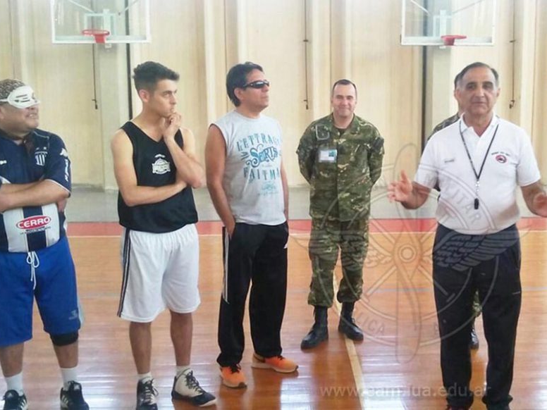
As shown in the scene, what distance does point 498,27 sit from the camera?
1014 cm

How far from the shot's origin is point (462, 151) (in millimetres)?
2607

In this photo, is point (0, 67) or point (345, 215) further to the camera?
point (0, 67)

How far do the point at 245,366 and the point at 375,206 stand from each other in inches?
204

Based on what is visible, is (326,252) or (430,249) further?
(430,249)

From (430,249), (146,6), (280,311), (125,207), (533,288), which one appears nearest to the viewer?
(125,207)

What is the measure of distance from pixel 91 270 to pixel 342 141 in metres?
3.07

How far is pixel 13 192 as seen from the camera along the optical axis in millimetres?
2660

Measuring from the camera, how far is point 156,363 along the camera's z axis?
357 centimetres

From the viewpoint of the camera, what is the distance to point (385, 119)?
10.3 m

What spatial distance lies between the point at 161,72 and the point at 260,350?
1682 mm

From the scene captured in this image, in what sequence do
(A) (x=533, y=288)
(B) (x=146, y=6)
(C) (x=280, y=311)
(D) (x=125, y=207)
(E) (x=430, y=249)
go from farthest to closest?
(B) (x=146, y=6) > (E) (x=430, y=249) > (A) (x=533, y=288) > (C) (x=280, y=311) > (D) (x=125, y=207)

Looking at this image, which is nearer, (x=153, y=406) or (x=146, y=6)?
(x=153, y=406)

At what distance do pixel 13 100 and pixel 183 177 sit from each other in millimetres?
840

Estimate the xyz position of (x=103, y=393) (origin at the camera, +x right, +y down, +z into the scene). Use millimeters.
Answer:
(-920, 1024, 3178)

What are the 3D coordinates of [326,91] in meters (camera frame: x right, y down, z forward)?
(0.93, -1.97, 10.20)

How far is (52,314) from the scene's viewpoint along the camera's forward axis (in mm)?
2813

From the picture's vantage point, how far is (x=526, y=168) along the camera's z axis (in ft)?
8.45

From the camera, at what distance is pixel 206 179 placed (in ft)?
10.4

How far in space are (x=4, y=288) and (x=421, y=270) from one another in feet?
12.9

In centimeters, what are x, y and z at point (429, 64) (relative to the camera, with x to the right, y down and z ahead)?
(261, -235, 979)

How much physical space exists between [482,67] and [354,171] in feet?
4.04

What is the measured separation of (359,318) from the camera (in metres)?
4.30
